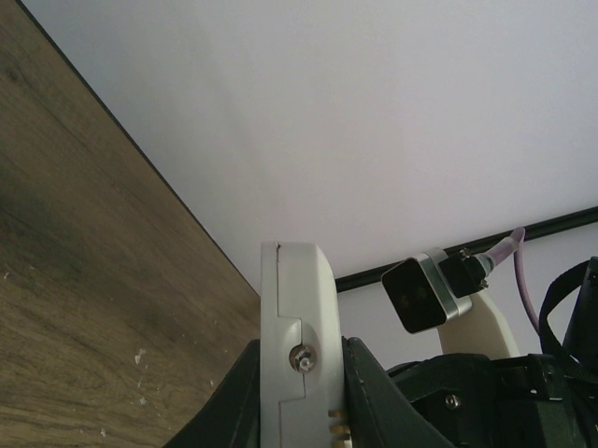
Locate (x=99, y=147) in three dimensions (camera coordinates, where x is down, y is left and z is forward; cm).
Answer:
(-9.6, 24.6, 43.9)

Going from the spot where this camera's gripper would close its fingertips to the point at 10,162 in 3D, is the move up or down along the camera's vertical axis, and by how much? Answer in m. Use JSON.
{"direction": "up", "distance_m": 0.089}

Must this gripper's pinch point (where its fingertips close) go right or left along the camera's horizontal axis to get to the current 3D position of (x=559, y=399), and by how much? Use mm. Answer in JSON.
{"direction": "right", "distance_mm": 107}

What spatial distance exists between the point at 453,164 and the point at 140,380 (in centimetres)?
64.3

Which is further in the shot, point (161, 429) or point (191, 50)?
point (191, 50)

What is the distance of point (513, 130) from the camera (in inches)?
26.55

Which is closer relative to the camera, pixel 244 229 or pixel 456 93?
pixel 456 93

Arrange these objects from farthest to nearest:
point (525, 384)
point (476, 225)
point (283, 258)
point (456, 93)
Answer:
point (476, 225) > point (456, 93) > point (525, 384) > point (283, 258)

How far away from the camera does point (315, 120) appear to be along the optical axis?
590 mm

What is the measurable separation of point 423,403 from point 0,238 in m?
0.316

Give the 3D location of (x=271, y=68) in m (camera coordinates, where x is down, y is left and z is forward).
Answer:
(-0.223, 0.044, 0.512)

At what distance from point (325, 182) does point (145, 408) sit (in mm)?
472

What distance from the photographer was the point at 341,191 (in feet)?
2.388

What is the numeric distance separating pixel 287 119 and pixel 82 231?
0.338 m

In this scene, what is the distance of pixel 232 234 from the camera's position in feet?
2.536

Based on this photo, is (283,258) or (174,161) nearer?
(283,258)

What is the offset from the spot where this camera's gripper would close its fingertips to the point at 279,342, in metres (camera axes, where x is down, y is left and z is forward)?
(-0.010, 0.005, -0.018)

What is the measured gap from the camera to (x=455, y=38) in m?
0.520

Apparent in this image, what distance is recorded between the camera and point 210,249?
2.279 ft

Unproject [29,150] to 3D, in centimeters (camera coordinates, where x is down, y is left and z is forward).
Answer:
(-7.0, 24.9, 33.0)

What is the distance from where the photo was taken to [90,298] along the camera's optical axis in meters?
0.351

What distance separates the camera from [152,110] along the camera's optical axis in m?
0.530

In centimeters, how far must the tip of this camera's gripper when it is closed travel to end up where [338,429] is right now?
2.6

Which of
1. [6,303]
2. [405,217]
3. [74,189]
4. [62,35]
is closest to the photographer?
[6,303]

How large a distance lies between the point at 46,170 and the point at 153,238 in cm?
17.8

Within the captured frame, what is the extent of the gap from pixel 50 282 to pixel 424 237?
30.84 inches

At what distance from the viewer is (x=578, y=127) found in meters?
0.696
